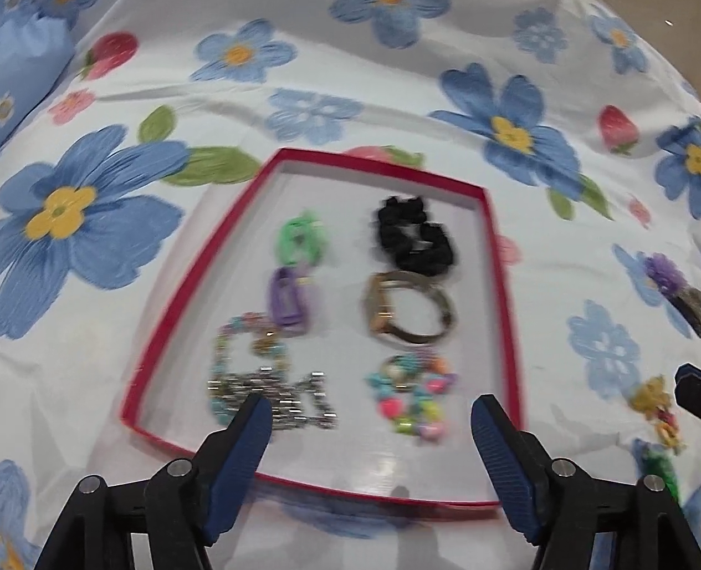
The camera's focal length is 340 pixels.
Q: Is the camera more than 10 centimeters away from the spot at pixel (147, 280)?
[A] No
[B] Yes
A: B
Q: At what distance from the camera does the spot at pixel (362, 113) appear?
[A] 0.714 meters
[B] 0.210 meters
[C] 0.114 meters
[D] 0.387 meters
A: D
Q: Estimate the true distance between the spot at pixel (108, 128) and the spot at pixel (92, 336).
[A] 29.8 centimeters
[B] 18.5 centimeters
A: A
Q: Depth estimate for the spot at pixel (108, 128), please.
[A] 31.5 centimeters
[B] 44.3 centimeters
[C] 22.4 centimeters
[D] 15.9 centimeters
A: A
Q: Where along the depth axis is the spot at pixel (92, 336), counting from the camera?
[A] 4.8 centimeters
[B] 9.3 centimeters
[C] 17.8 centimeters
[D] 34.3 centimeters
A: C
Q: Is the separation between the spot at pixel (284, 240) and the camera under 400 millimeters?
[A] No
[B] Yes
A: B
